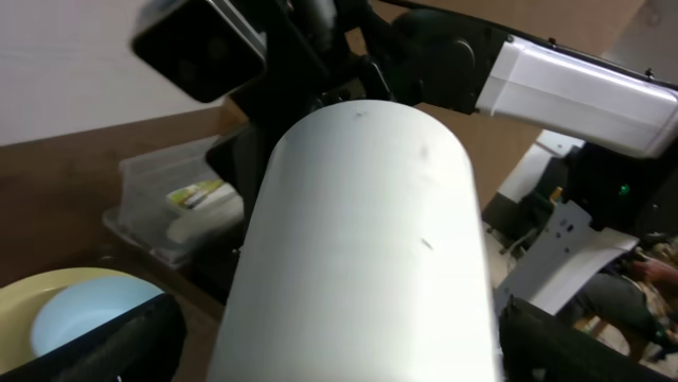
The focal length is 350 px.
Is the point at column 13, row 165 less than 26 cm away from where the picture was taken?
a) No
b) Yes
a) No
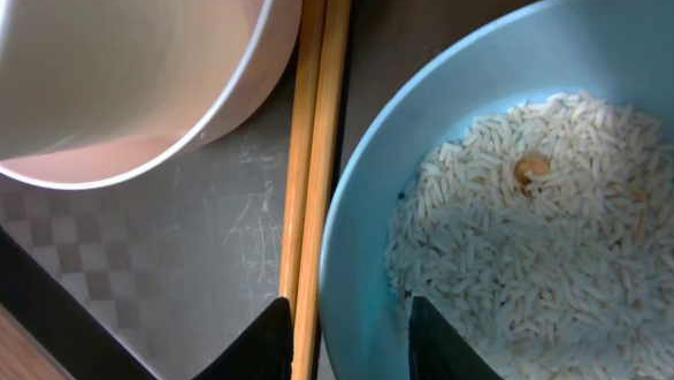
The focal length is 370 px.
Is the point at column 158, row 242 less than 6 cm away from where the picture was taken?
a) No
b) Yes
a) No
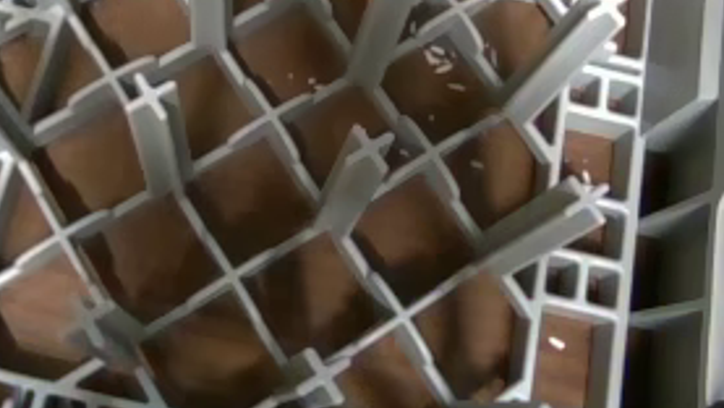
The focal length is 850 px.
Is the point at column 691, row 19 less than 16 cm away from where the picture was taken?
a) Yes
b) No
b) No
